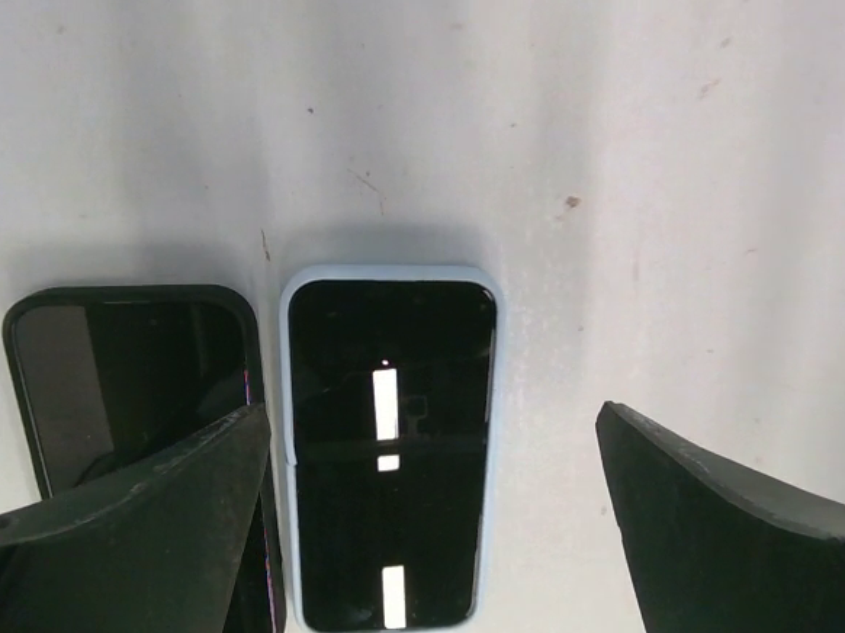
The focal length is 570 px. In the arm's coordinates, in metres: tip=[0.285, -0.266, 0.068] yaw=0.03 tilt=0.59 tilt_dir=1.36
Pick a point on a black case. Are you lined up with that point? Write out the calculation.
Black case: pixel (127, 410)
Spot straight below the gripper: (409, 350)
Gap right in the image ≈ -0.094 m
Gap up in the image ≈ -0.016 m
Image right, in the arm's axes = (cos(yaw), sin(yaw)) = (cos(0.03), sin(0.03)) = (1.000, 0.030)
Image up, in the arm's axes = (-sin(yaw), cos(yaw)) = (-0.030, 1.000)
Move = gap right · image right + gap up · image up = -0.094 · (1.000, 0.030) + (-0.016) · (-0.030, 1.000) = (-0.094, -0.019) m
Target = tip + move = (0.285, -0.266) + (-0.094, -0.019) = (0.191, -0.285) m
Length of the move = √((-0.094)² + (-0.019)²) = 0.096 m
Lined up (within 0.02 m)? 0.096 ≥ 0.02, so no
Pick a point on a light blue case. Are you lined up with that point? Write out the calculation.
Light blue case: pixel (389, 444)
Spot straight below the gripper: (409, 350)
Gap right in the image ≈ -0.008 m
Gap up in the image ≈ -0.036 m
Image right, in the arm's axes = (cos(yaw), sin(yaw)) = (cos(0.03), sin(0.03)) = (1.000, 0.030)
Image up, in the arm's axes = (-sin(yaw), cos(yaw)) = (-0.030, 1.000)
Move = gap right · image right + gap up · image up = -0.008 · (1.000, 0.030) + (-0.036) · (-0.030, 1.000) = (-0.007, -0.036) m
Target = tip + move = (0.285, -0.266) + (-0.007, -0.036) = (0.278, -0.302) m
Length of the move = √((-0.007)² + (-0.036)²) = 0.037 m
Lined up (within 0.02 m)? 0.037 ≥ 0.02, so no
